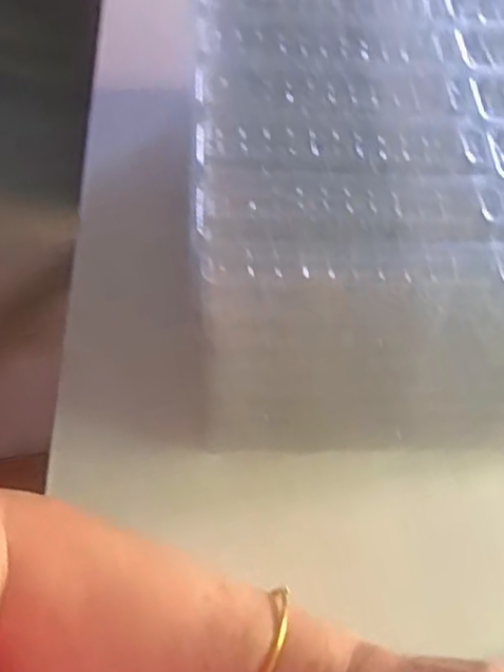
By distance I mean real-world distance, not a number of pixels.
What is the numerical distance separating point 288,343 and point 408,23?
266 millimetres

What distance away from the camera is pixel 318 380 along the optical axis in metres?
0.423

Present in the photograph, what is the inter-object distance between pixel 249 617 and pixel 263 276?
0.184 meters

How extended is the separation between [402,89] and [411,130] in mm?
52

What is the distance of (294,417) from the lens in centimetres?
44.8

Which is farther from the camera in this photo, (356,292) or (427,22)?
(427,22)

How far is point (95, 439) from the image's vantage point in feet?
1.588

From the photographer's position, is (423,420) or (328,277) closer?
(328,277)

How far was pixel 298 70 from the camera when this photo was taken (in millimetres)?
502

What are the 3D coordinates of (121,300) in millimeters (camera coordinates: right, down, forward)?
(-102, -22, 568)

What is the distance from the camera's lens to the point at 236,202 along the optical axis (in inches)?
16.37

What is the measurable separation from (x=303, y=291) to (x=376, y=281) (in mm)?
41

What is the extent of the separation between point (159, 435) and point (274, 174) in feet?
0.632

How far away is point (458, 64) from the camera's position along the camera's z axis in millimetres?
466

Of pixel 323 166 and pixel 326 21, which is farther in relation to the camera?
pixel 326 21

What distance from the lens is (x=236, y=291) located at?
14.98 inches

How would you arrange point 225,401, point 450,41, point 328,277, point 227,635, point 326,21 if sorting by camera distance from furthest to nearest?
point 326,21 → point 450,41 → point 225,401 → point 328,277 → point 227,635

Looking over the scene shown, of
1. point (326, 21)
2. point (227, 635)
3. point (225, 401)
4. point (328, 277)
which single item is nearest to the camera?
point (227, 635)

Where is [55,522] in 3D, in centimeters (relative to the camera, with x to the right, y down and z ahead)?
(-10.6, 10.3, 35.9)

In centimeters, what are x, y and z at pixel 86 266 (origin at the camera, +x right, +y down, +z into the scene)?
(-13.5, -5.0, 59.9)

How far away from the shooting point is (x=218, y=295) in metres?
0.381

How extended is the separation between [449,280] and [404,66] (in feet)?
0.659

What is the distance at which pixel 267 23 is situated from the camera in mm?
536
